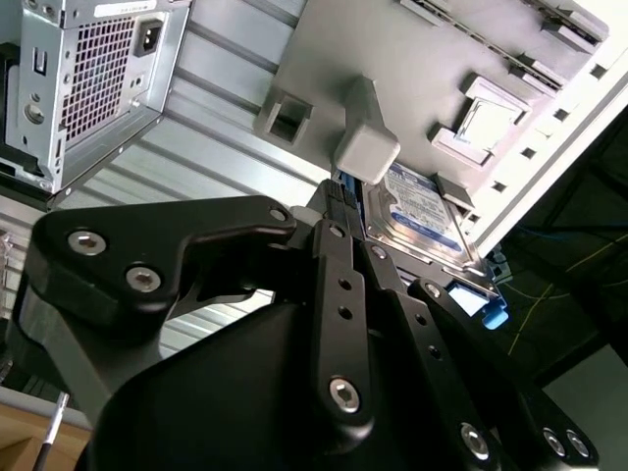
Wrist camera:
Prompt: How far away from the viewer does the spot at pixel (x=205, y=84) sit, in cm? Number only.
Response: 33.9

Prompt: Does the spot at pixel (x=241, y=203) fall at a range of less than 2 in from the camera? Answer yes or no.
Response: No.

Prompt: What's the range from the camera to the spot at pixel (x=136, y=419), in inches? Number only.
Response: 2.1

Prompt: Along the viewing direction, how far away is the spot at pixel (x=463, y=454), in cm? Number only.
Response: 6.3

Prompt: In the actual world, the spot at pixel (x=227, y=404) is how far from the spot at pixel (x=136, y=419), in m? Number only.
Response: 0.014

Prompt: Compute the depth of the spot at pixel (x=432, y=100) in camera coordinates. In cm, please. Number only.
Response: 32.9

